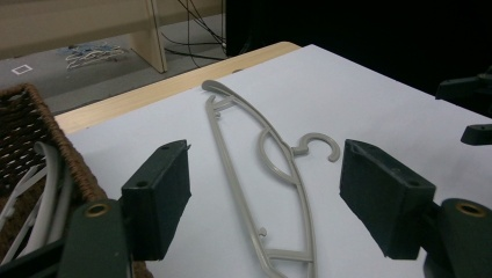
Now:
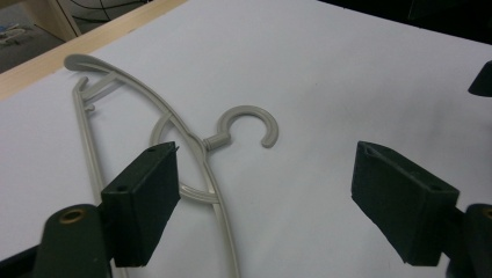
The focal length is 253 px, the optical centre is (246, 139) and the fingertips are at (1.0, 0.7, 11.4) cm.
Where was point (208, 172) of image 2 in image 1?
[294, 166]
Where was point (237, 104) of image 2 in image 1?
[314, 131]
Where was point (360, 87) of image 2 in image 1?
[402, 137]
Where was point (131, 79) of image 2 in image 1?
[244, 101]
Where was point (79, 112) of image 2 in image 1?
[211, 116]
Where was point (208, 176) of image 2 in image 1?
[294, 168]
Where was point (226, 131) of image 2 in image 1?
[306, 146]
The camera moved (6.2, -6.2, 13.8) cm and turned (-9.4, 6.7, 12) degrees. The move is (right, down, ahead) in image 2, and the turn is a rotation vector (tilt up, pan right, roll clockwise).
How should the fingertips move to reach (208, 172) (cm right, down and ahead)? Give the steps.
Same point in image 1: (294, 166)
Lens distortion: small
Corrected for the turn = (294, 166) rotated by (9.4, -6.7, -12) degrees = (264, 117)
Disparity in x = 264 − 208 = 56 px
Pixels from centre = 264 − 246 = 18 px
Depth = (focal length × move right − pixels from centre × move ahead) ÷ disparity = (253 × 6.2 − 18 × 13.8) ÷ 56 = (1568.6 − 248.4) ÷ 56 = 1320.2 ÷ 56 = 23.6 cm
Right of the camera = (x − centre x) × depth ÷ focal length = (208 − 246) × 23.6 ÷ 253 = -3.5 cm
Down from the camera = (y − centre y) × depth ÷ focal length = (172 − 139) × 23.6 ÷ 253 = 3.1 cm
Offset = (right, down, depth) − fingertips = (-3.5, 3.1, 23.6) − (1.0, 0.7, 11.4) = (-4.5, 2.4, 12.2) cm
Between the fingers? no
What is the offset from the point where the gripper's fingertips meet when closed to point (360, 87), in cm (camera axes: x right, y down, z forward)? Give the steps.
Same point in image 1: (402, 137)
Lens distortion: small
Corrected for the turn = (402, 137) rotated by (9.4, -6.7, -12) degrees = (359, 68)
Disparity in y = 68 − 87 = -19 px
Pixels from centre = 68 − 139 = -71 px
Depth = (focal length × move down − pixels from centre × move ahead) ÷ disparity = (253 × (-6.2) − (-71) × 13.8) ÷ (-19) = (-1568.6 − (-979.8)) ÷ (-19) = -588.8 ÷ (-19) = 31.0 cm
Right of the camera = (x − centre x) × depth ÷ focal length = (360 − 246) × 31.0 ÷ 253 = 14.0 cm
Down from the camera = (y − centre y) × depth ÷ focal length = (87 − 139) × 31.0 ÷ 253 = -6.4 cm
Offset = (right, down, depth) − fingertips = (14.0, -6.4, 31.0) − (1.0, 0.7, 11.4) = (13.0, -7.1, 19.6) cm
Between the fingers? no
